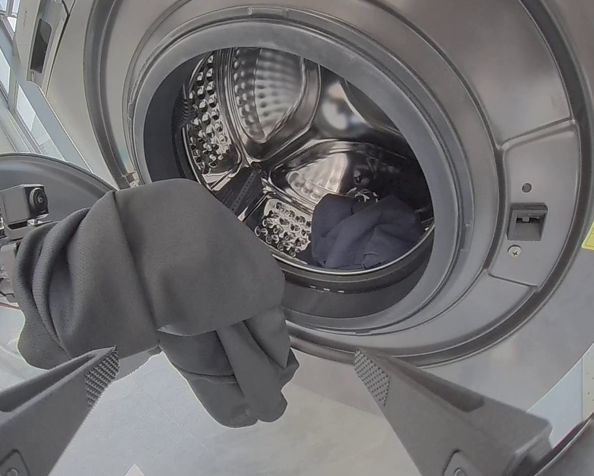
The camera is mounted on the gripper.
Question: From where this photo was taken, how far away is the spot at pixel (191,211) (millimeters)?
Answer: 163 mm from the camera.

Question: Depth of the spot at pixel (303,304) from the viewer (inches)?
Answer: Roughly 12.9 in from the viewpoint.

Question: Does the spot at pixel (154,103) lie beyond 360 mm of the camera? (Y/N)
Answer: N

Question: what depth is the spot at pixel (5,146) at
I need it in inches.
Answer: The camera is 66.9 in from the spot at pixel (5,146).

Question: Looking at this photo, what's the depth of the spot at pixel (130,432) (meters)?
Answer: Around 0.495 m.

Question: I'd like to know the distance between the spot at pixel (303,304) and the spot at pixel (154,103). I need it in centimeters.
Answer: Straight line: 28.2 cm.

